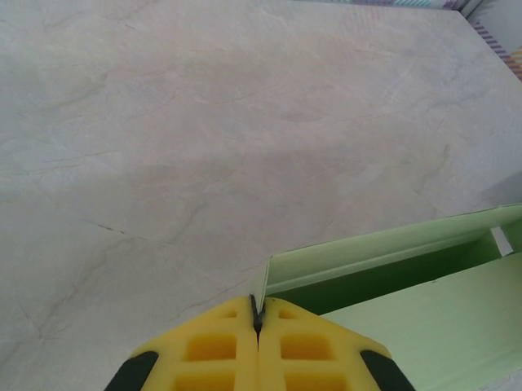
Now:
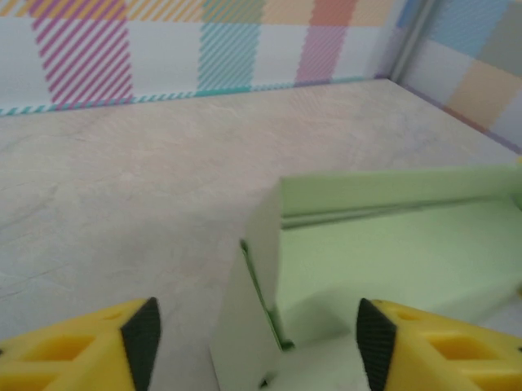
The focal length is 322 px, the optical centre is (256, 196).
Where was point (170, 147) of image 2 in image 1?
[215, 51]
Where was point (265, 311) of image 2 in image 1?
moved
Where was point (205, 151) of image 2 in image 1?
[248, 62]
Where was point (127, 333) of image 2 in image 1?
on the gripper
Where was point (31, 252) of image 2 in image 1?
[86, 132]
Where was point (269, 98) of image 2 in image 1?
[323, 12]
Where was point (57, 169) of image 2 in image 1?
[107, 54]
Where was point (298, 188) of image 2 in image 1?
moved
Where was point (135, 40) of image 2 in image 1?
out of view
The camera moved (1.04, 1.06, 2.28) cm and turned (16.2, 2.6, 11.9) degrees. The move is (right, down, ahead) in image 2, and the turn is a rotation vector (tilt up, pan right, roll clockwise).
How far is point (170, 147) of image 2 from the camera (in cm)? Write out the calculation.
Match in image 1: (215, 51)
Lens distortion: small
With the camera's turn undone = (215, 51) rotated by (-16.2, -2.6, -11.9) degrees = (186, 161)
Disparity in x = 186 - 170 = 16 px
Pixels from centre = 186 - 256 = -70 px
Depth = (focal length * move right - pixels from centre * move ahead) / disparity = (322 * 1.04 - (-70) * 2.28) / 16 = (334.88 - (-159.6)) / 16 = 494.48 / 16 = 30.9 cm
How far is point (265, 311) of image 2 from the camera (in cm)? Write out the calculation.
Match in image 1: it moved, so can't triangulate
Estimated depth ~ 9.8 cm
